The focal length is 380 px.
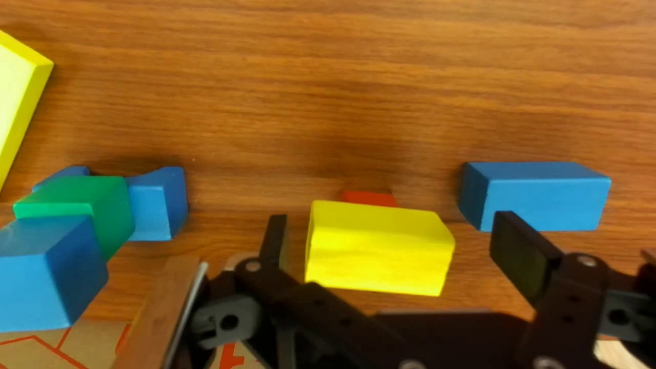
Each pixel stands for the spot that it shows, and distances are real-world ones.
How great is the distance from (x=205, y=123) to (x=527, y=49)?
0.165m

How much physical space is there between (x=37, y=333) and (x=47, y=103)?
6.30 inches

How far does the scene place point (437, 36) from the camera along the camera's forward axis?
180 mm

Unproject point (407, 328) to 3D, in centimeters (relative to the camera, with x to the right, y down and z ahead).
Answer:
(1.9, 3.4, 8.9)

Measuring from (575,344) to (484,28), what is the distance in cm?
15.2

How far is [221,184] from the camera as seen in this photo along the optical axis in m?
0.207

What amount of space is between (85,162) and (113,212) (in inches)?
2.35

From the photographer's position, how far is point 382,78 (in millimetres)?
187

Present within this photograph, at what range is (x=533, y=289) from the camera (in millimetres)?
131

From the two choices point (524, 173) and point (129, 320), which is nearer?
point (524, 173)

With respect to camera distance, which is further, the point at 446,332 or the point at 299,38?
the point at 299,38

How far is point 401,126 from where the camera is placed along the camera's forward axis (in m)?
0.197

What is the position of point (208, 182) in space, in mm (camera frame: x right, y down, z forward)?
(-66, -2, 206)

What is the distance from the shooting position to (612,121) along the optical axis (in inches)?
7.81

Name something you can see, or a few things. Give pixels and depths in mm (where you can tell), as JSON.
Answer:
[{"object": "orange-red block", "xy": [369, 198]}, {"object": "yellow block", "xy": [379, 251], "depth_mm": 155}, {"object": "blue block", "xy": [548, 197], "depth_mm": 177}]

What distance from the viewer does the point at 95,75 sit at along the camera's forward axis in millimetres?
184

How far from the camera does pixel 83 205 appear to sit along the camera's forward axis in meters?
0.144

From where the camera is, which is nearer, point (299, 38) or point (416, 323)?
point (416, 323)
